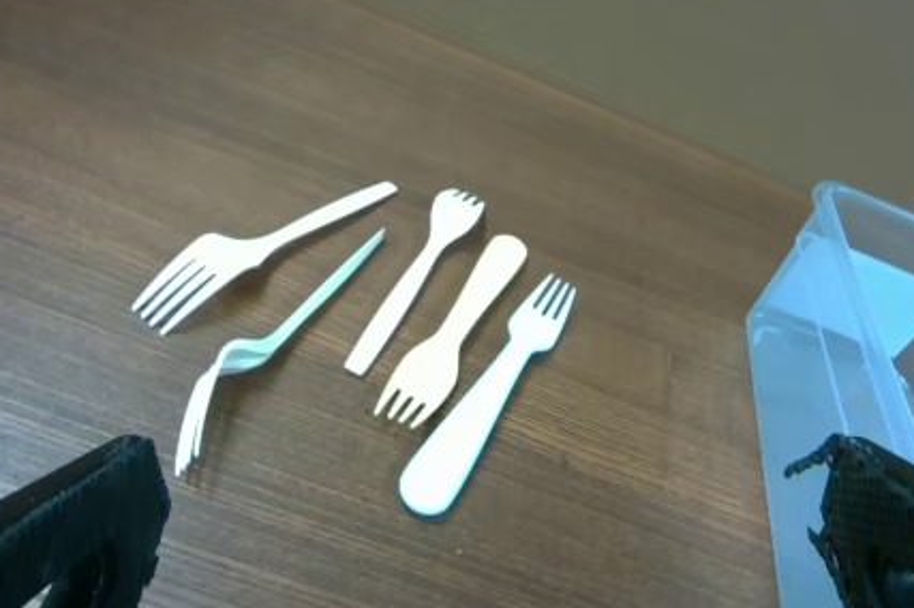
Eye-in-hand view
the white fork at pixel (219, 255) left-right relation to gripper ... left
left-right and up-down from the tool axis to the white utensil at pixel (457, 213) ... left: 24 mm; down: 103 mm
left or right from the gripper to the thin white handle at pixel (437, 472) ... left
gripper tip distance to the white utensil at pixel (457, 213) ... 319 mm
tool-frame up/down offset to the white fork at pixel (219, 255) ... down: 79 mm
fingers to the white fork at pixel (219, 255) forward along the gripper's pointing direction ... 206 mm
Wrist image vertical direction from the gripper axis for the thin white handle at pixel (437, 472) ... down
